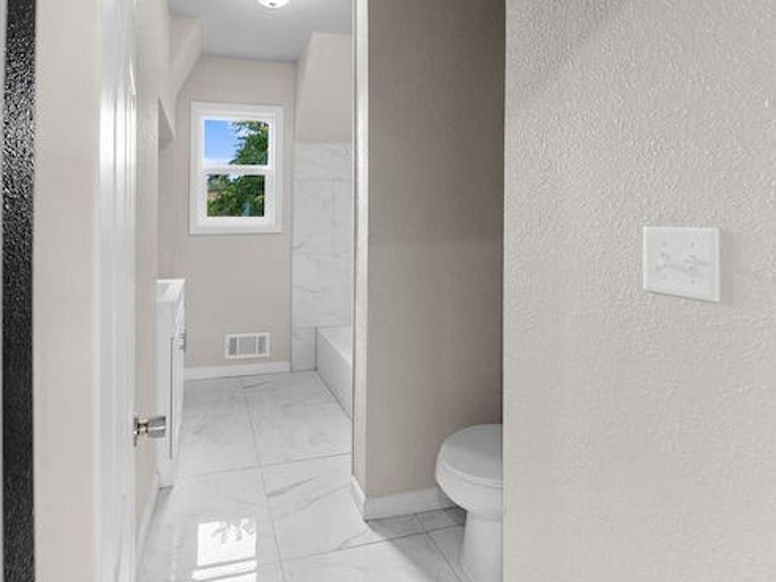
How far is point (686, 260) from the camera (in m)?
0.79
